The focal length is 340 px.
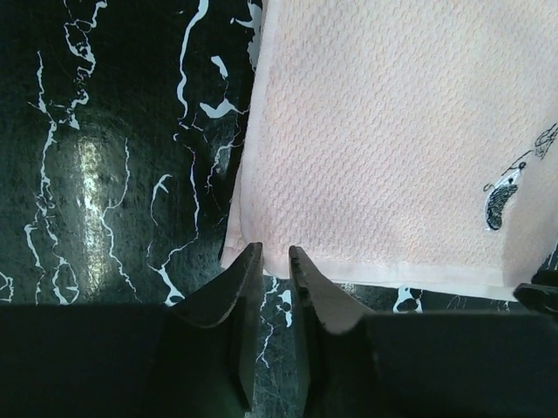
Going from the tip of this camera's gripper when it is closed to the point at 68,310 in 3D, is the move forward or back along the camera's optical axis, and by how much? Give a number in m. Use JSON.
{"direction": "back", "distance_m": 0.115}

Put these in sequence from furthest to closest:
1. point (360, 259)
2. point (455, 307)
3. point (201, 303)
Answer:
point (455, 307)
point (360, 259)
point (201, 303)

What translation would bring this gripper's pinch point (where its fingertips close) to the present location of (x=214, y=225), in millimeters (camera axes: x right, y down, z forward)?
(-34, -12, 37)

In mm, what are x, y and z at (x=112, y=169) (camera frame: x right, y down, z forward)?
(-82, -21, 165)

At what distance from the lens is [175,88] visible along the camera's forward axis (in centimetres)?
16.4

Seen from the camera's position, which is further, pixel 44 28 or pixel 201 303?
pixel 44 28

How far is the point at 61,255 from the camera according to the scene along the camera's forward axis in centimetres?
16.9

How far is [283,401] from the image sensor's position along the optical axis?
0.233m

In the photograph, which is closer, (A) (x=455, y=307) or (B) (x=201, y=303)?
(B) (x=201, y=303)

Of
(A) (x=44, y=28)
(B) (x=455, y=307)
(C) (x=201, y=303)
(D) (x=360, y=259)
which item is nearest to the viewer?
(C) (x=201, y=303)

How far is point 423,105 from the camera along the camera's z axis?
19.8 cm

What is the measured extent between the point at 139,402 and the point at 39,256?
0.173 meters

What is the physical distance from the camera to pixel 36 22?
0.142 metres

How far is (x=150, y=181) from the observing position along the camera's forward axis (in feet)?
0.563

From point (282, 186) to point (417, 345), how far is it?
0.158 meters

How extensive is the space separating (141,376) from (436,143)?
0.215 metres

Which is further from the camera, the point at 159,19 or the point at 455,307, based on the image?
the point at 455,307

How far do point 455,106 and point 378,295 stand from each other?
130 mm

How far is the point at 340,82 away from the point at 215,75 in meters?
0.065

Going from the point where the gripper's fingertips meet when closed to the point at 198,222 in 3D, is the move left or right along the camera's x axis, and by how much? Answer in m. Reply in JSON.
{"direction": "left", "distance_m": 0.042}

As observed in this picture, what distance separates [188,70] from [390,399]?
0.167m

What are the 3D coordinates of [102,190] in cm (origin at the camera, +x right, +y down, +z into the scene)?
(-8.8, -1.1, 16.6)

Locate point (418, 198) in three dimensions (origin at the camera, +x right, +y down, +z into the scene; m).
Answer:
(0.086, -0.009, 0.212)

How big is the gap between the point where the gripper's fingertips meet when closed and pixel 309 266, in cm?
3.6

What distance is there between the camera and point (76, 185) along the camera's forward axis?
0.163m

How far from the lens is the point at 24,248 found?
0.164 m

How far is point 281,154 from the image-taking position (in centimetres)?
18.4
